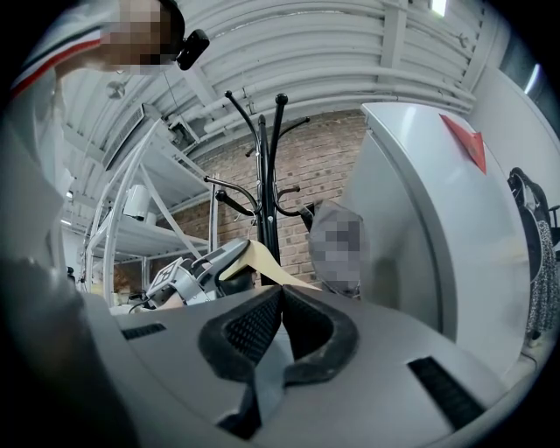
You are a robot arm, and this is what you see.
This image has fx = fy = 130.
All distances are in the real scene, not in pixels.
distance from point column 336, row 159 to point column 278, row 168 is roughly 44.5 cm
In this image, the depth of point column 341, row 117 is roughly 101.8 cm.
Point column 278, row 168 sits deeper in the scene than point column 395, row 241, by 73.6 cm.
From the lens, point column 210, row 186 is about 96.7 cm away.
